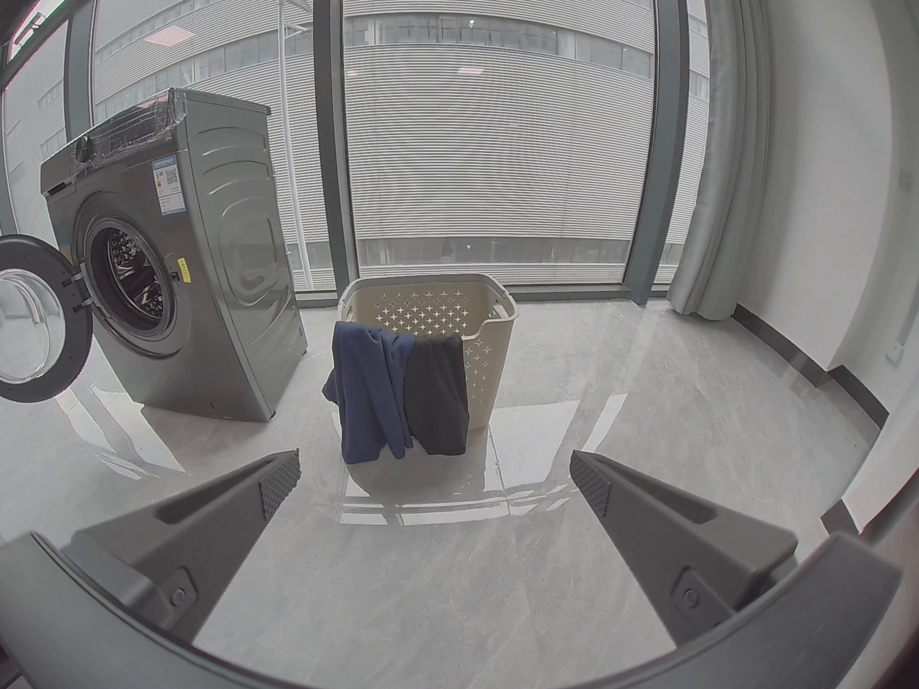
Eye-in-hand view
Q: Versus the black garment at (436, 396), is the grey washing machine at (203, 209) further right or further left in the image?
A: Left
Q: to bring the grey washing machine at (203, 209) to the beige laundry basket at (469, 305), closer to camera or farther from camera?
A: Farther
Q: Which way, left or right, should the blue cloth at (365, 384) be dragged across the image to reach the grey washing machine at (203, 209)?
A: Left
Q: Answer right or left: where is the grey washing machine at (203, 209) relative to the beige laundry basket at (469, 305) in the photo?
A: Left
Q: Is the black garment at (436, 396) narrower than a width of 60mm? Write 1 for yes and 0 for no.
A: 0
